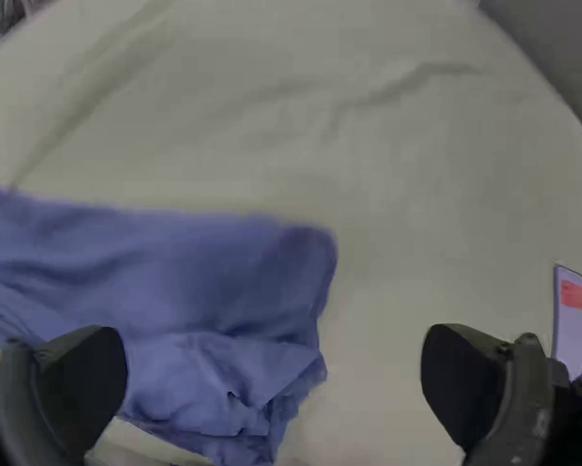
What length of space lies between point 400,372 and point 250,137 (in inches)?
11.75

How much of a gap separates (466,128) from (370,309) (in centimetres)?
32.8

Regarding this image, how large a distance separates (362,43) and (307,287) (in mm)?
489

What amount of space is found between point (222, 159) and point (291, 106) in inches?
4.93

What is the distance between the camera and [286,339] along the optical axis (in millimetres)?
228

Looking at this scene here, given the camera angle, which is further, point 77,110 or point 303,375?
point 77,110

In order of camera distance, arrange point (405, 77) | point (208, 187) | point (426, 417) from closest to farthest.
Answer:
point (426, 417) < point (208, 187) < point (405, 77)

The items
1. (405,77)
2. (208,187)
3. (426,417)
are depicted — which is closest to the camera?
(426,417)

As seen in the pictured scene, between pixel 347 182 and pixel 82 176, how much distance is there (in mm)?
331

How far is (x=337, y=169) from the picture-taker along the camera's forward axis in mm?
296

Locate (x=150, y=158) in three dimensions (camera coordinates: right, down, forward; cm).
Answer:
(-17.1, -8.7, 29.4)

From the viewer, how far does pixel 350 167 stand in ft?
0.980

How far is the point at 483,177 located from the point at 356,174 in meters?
0.193

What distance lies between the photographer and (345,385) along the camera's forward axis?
206mm

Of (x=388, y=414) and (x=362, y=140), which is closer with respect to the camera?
(x=388, y=414)

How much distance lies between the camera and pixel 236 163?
29.5 cm

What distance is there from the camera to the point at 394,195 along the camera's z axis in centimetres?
28.6

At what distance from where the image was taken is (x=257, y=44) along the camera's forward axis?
1.355ft

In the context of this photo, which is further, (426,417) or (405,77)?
(405,77)

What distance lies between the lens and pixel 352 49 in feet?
1.405

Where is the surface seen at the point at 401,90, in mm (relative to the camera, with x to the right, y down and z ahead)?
(183, -225, 377)

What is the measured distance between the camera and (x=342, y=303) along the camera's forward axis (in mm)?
236

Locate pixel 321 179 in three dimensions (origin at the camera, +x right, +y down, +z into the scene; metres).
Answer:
(0.033, -0.057, 0.289)
